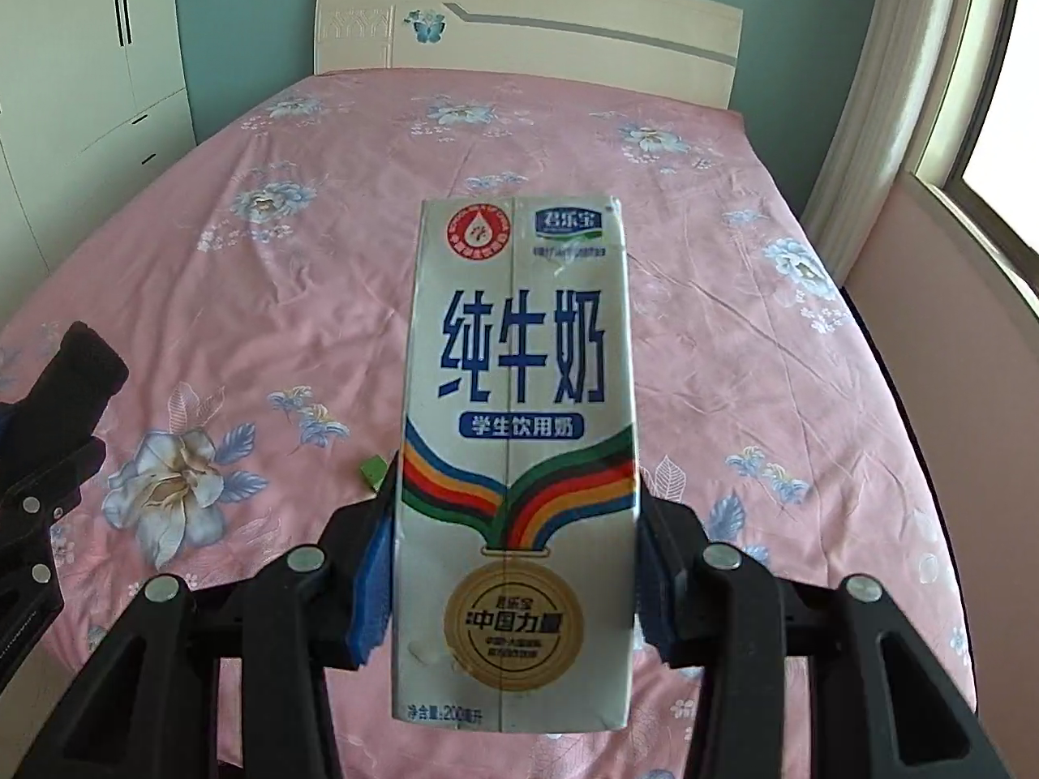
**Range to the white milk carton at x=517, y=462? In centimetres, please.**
About 9.7 centimetres.

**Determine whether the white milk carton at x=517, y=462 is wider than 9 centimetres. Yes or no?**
No.

